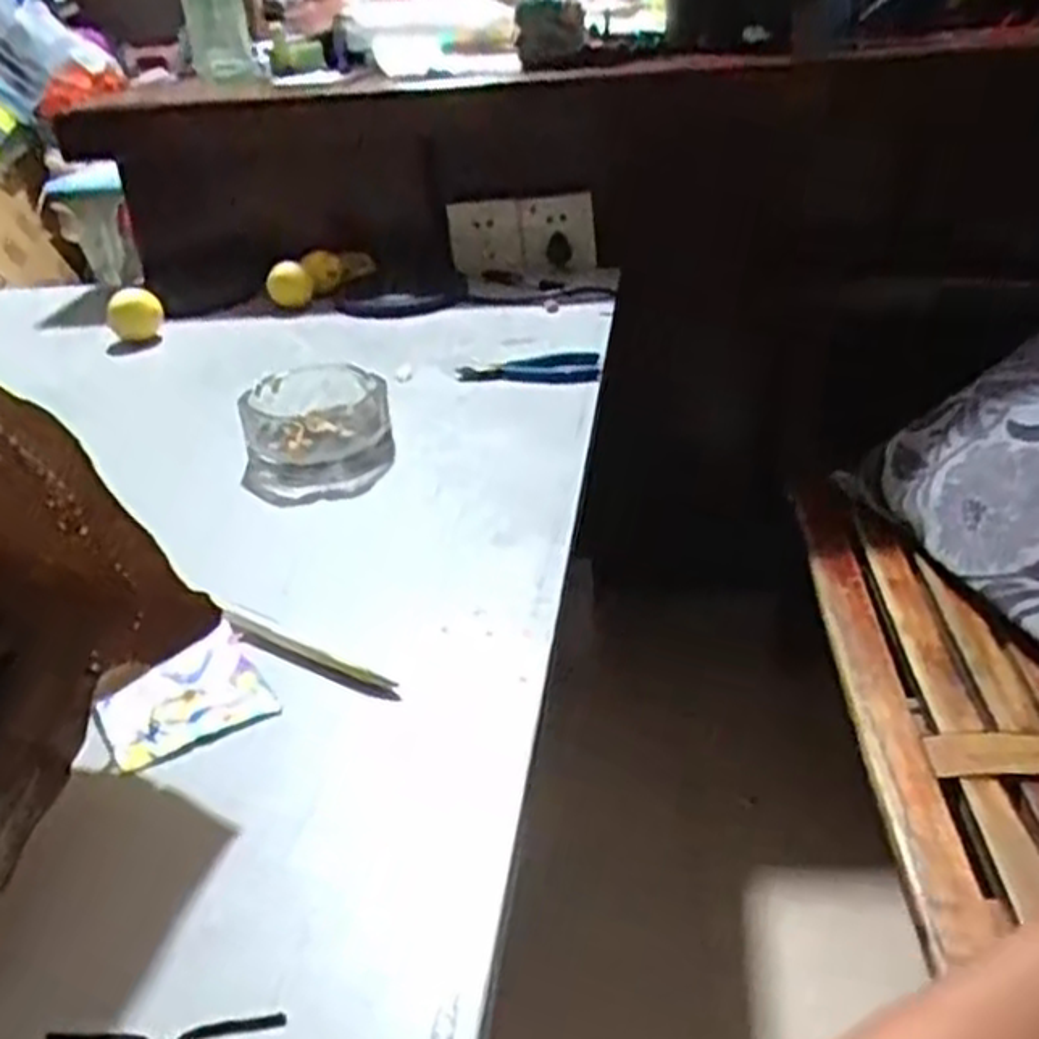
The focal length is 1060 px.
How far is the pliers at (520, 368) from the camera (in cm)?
95.0
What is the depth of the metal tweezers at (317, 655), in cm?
59.1
